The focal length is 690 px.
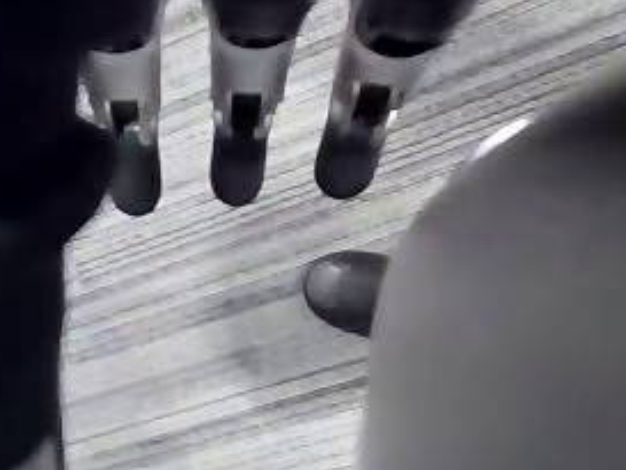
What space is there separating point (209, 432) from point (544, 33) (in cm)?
39.8

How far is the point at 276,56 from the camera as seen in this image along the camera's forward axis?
5.94 inches

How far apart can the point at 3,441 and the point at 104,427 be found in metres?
0.547

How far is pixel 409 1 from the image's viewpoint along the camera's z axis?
9.7 centimetres

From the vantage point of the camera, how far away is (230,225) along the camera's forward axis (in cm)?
56.9

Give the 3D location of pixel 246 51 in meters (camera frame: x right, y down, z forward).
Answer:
(-0.014, -0.037, 0.142)

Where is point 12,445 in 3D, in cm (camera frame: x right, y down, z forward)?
(-3.2, 2.3, 6.9)

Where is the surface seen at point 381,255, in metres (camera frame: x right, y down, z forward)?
(0.051, 0.017, 0.544)

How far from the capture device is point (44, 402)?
7.2 centimetres

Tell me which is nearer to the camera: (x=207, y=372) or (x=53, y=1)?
(x=53, y=1)

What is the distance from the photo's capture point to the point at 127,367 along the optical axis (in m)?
0.573

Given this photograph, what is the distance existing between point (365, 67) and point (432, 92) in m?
0.420

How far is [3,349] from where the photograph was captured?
0.065m

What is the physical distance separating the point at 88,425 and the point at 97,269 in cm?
13.8

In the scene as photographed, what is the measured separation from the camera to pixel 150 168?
0.171 metres

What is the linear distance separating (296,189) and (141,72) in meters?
0.422

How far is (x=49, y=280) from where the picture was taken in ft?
0.221

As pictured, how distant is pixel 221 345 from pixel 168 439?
94 mm

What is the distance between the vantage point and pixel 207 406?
563mm
